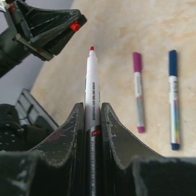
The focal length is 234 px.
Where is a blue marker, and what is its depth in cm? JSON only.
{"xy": [173, 96], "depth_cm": 31.2}
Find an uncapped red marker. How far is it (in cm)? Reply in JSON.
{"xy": [92, 80], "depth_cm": 14.9}
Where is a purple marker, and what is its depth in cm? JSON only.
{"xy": [138, 90], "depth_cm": 36.6}
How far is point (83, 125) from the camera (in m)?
0.104
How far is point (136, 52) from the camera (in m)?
0.402
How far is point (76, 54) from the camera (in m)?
0.592
